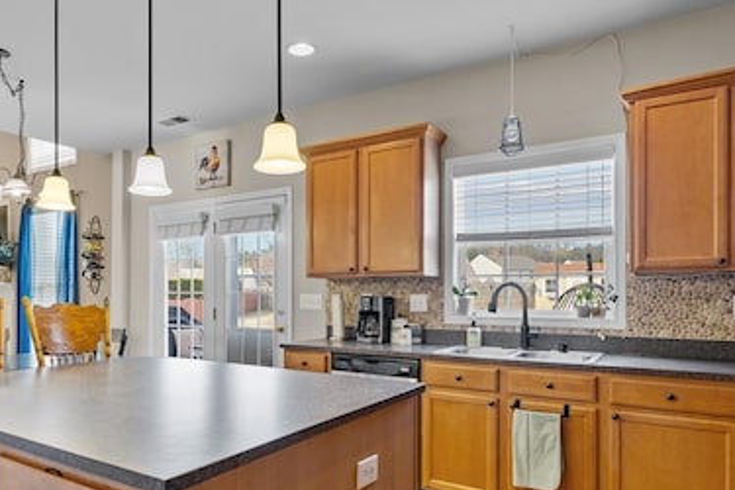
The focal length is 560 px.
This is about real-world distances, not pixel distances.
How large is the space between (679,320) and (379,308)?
5.58 ft

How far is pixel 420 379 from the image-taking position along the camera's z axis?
3.26 meters

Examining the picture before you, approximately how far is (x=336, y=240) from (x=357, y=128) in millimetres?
930

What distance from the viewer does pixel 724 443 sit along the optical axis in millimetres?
2577

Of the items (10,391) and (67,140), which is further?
(67,140)

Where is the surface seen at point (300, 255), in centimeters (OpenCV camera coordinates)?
(-54, 9, 442)

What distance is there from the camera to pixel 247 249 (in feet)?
15.6

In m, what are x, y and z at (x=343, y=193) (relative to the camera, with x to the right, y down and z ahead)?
(-0.18, -0.35, 3.95)

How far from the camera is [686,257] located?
9.73 feet

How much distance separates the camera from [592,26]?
11.1 ft

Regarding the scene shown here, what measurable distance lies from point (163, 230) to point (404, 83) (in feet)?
8.82

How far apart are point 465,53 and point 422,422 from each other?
7.42 feet

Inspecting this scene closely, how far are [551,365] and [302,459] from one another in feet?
6.37

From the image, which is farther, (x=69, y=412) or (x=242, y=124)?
(x=242, y=124)

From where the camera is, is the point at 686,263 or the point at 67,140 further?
the point at 67,140

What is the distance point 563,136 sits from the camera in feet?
11.8

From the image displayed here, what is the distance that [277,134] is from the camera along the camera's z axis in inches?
81.5

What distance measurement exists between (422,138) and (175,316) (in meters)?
2.96

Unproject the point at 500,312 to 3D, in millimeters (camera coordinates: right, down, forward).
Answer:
(840, 450, 3756)

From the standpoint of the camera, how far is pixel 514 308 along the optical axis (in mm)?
3741

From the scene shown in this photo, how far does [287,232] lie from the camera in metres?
4.51

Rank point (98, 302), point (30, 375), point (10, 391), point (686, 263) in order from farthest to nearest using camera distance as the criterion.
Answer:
point (98, 302) → point (686, 263) → point (30, 375) → point (10, 391)

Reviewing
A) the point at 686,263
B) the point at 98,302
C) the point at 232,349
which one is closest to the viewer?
the point at 686,263
